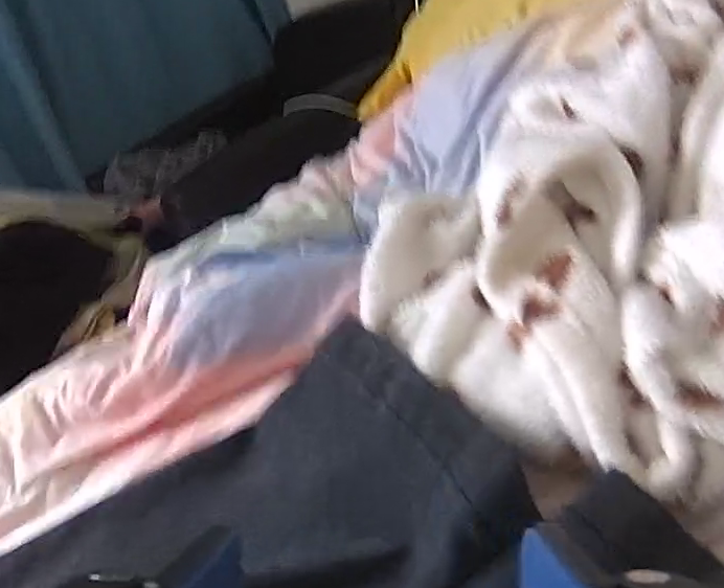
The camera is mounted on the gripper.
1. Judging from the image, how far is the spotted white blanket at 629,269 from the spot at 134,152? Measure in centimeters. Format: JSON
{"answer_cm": 156}
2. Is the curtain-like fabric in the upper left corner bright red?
No, it is teal.
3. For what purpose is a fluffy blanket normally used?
Keeping a person warm
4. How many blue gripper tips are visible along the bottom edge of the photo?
Two
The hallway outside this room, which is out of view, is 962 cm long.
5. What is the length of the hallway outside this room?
The hallway is 962 cm long.
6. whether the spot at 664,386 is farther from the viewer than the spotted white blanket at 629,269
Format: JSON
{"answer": false}
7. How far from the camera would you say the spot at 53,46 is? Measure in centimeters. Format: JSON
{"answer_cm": 160}
